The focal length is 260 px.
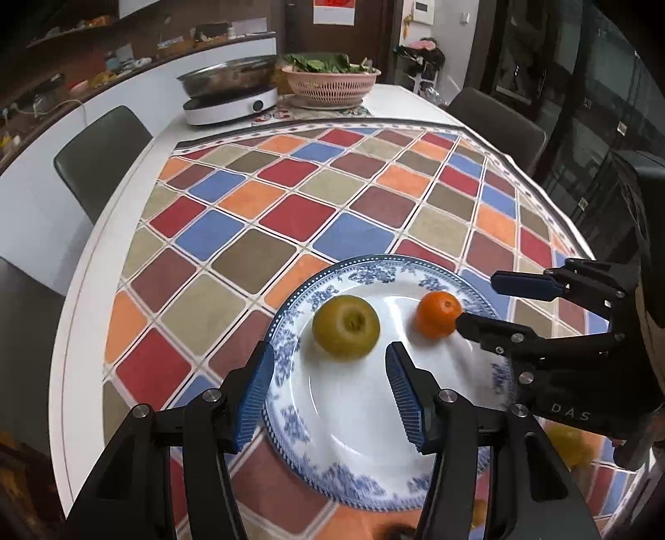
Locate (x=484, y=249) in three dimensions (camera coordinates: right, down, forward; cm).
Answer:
(18.9, -4.0, 26.9)

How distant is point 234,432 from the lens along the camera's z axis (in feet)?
0.202

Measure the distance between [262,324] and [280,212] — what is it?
0.144m

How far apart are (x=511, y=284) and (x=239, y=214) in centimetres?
28.8

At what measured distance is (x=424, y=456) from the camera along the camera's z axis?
14.6cm

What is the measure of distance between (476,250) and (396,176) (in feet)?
0.522

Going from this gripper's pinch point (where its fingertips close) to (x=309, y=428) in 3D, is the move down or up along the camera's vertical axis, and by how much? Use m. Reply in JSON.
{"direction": "down", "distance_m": 0.066}

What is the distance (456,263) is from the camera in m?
0.253

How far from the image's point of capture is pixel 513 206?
332 millimetres

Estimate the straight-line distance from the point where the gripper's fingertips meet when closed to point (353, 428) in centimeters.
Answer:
7.7

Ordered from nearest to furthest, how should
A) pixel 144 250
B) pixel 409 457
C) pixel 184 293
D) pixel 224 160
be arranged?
1. pixel 409 457
2. pixel 184 293
3. pixel 144 250
4. pixel 224 160

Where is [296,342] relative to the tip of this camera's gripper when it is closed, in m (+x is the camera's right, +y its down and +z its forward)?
(-0.025, 0.012, 0.061)

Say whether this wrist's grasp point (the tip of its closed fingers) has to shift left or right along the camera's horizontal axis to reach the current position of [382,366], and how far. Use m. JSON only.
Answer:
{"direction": "right", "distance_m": 0.041}

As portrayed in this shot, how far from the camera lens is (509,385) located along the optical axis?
6.46 inches

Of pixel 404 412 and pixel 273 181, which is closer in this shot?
pixel 404 412

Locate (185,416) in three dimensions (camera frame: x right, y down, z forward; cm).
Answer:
(-4.4, 4.1, 6.1)

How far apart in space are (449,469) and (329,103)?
2.114 feet

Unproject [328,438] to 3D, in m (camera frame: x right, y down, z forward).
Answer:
(-0.001, 0.108, 0.154)

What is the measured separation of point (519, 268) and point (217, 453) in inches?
13.39

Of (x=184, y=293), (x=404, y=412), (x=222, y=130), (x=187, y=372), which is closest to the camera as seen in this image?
(x=404, y=412)

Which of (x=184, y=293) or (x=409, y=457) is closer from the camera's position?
(x=409, y=457)

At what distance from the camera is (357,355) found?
0.533 feet

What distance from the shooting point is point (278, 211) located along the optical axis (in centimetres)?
29.1

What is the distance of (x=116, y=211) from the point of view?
304 millimetres

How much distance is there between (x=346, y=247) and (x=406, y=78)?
2065 mm

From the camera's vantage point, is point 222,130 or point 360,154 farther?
point 222,130

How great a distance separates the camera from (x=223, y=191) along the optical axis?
12.46 inches
